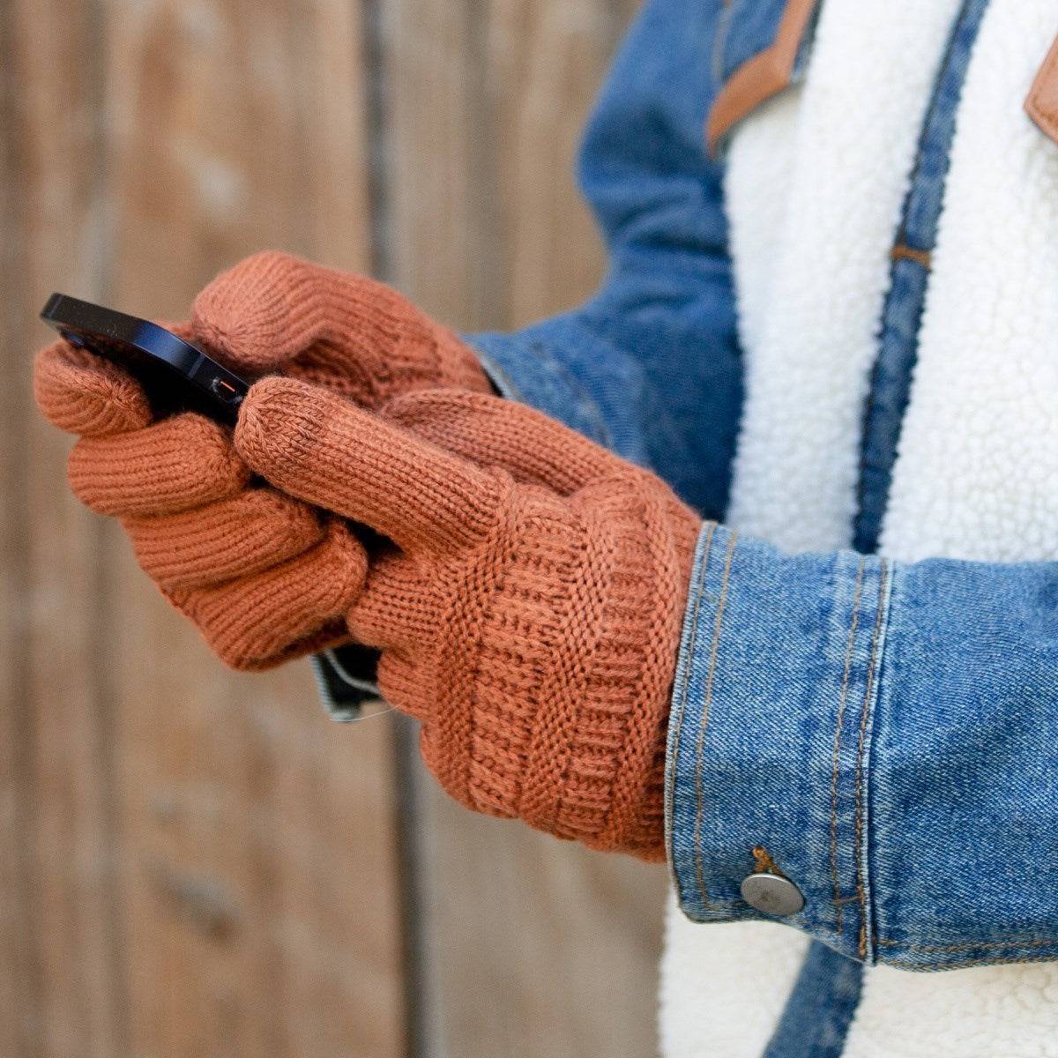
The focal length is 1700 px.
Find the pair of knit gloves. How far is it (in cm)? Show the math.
Position in the image: (448, 565)
Opposite edges: (56, 343), (665, 729)
Apparent size = √((665 - 56)² + (729 - 343)²) = 721 px
True size ≈ 20.8 cm
Depth = focal length × true size / apparent size = 1700 × 20.8 / 721 = 49.0 cm
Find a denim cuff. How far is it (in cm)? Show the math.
Position in the image: (777, 732)
Opposite edges: (777, 551), (779, 920)
Apparent size = √((779 - 777)² + (920 - 551)²) = 369 px
True size ≈ 10.5 cm
Depth = focal length × true size / apparent size = 1700 × 10.5 / 369 = 48.4 cm
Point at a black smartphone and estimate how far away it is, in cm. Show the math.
Position in the image: (150, 358)
Opposite edges: (48, 302), (237, 406)
Apparent size = √((237 - 48)² + (406 - 302)²) = 216 px
True size ≈ 6.0 cm
Depth = focal length × true size / apparent size = 1700 × 6.0 / 216 = 47.2 cm
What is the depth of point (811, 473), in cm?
60.8
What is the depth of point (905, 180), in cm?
57.2
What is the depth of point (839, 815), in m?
0.475
